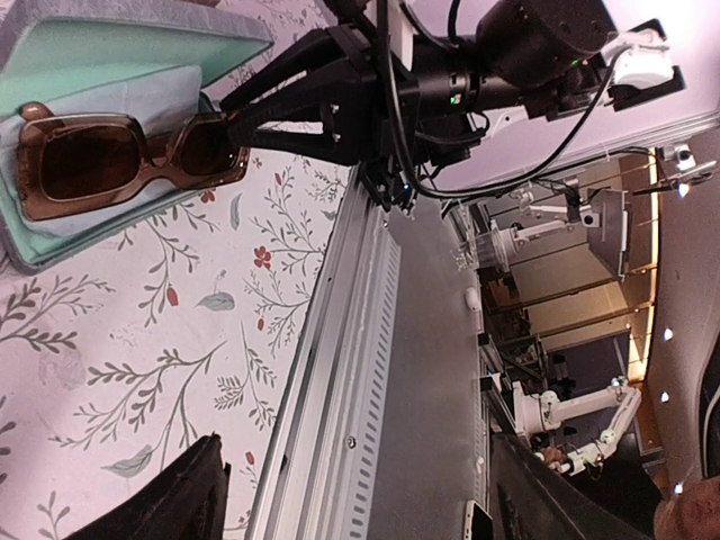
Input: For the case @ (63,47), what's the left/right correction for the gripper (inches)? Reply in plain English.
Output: 4.4 inches to the left, approximately.
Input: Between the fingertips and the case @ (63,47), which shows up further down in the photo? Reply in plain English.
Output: The fingertips are further down in the photo.
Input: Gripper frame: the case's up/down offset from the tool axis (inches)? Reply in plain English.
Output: You need 4.7 inches up.
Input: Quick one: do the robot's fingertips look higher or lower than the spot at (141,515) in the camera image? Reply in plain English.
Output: In the camera image, the robot's fingertips appear higher than the spot at (141,515).
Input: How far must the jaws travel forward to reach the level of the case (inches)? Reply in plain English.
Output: Around 2.4 inches forward.
